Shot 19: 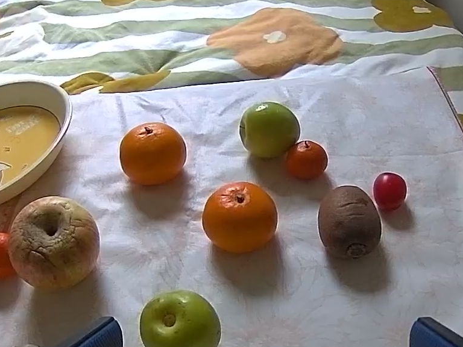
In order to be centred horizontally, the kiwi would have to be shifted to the left.
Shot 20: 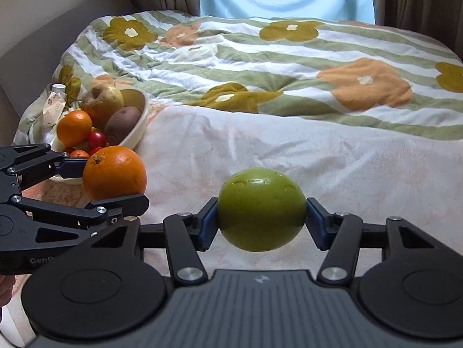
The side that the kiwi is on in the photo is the left.
